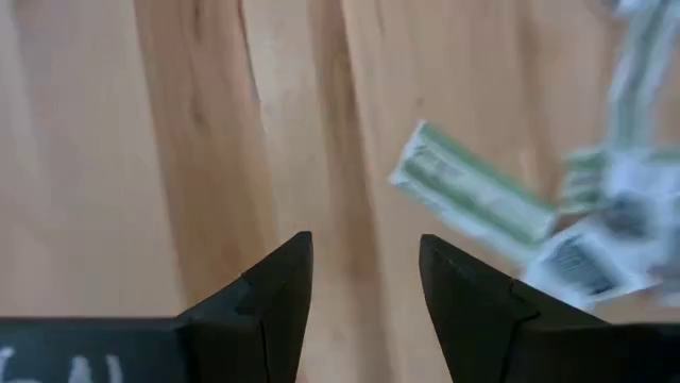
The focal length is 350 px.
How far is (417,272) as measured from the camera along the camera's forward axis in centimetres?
16.0

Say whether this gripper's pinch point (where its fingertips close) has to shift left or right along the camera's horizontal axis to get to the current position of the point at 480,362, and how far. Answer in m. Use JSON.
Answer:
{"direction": "right", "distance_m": 0.019}

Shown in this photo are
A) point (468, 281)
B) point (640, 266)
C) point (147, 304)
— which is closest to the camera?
point (468, 281)

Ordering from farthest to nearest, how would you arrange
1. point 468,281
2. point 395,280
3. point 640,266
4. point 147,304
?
1. point 640,266
2. point 395,280
3. point 147,304
4. point 468,281

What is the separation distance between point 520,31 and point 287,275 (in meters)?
0.171

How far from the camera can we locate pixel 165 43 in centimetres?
13.9

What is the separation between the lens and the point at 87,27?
0.439ft

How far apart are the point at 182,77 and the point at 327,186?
0.075 metres

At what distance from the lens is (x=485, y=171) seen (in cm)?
16.6

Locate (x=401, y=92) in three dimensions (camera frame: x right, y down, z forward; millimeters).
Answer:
(27, -47, 159)

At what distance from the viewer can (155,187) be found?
13.8cm

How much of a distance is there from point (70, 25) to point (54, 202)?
2.73 inches

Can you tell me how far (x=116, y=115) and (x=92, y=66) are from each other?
0.021 metres

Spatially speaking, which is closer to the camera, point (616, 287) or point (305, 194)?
point (305, 194)

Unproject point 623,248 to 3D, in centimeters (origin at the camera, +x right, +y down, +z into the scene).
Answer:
(14.6, 2.8, 17.6)

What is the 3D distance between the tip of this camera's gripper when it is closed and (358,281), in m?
0.049

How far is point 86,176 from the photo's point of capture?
13.3 cm

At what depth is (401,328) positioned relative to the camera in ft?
0.518

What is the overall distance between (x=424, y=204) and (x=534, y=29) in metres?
0.107

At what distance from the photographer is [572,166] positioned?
176 millimetres

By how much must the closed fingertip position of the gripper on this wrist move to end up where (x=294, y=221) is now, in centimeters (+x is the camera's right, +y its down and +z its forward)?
(-3.1, -0.7, 4.0)

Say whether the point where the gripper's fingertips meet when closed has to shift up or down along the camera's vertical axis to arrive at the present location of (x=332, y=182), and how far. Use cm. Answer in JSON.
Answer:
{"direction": "up", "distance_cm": 2.4}

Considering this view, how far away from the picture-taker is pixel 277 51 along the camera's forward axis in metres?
0.148

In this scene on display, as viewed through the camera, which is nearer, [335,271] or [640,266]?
[335,271]

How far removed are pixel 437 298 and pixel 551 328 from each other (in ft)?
0.129

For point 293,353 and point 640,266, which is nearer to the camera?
point 293,353

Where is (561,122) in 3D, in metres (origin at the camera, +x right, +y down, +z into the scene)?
(0.113, -0.037, 0.175)
